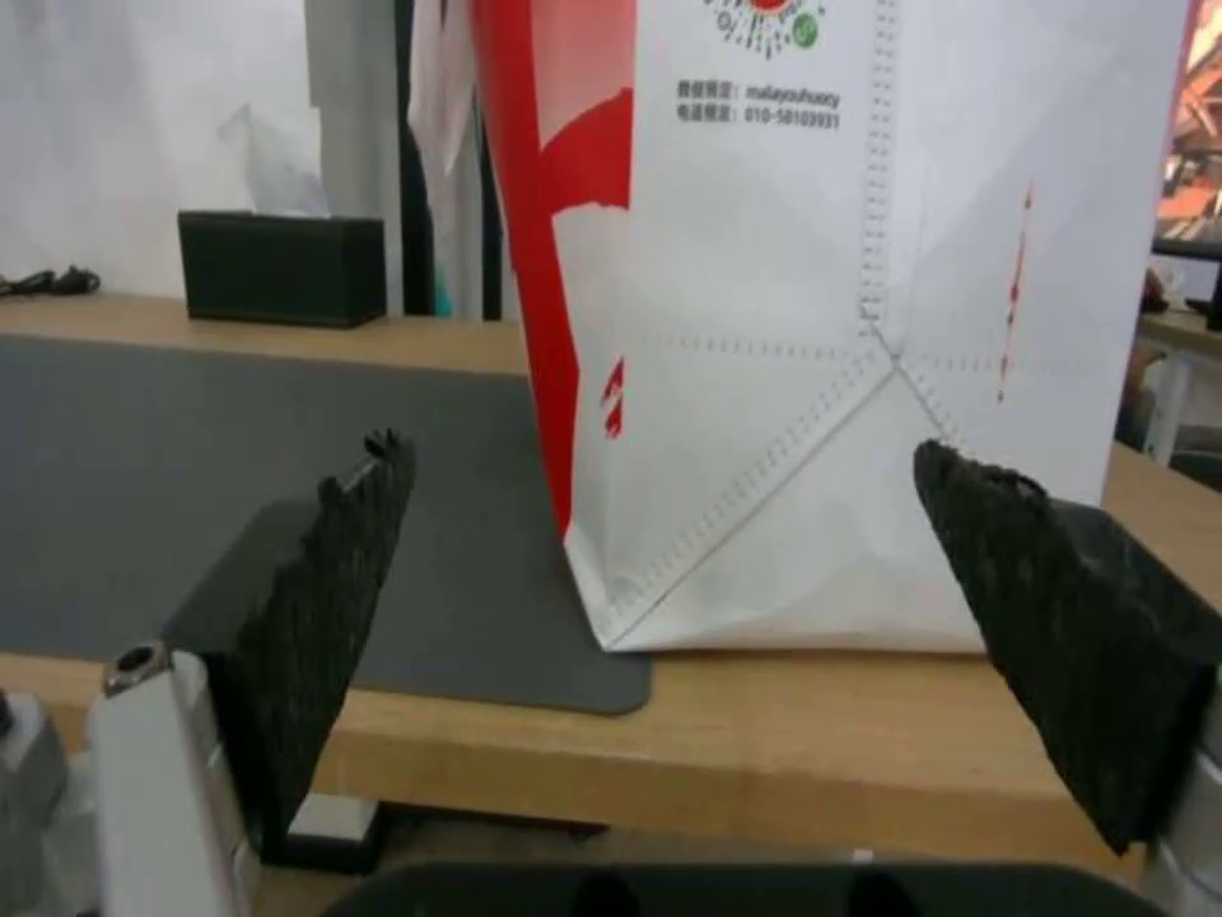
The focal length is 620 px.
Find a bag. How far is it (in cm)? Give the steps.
Position in the image: (816, 320)
Edge pixels: (523, 327), (1136, 327)
Apparent size = 1136 − 523 = 613 px
Actual size ≈ 23.2 cm
Distance from the camera = focal length × actual size / apparent size = 620 × 23.2 / 613 = 23.5 cm
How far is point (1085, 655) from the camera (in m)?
0.09
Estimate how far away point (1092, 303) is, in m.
0.22
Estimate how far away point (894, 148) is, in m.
0.21
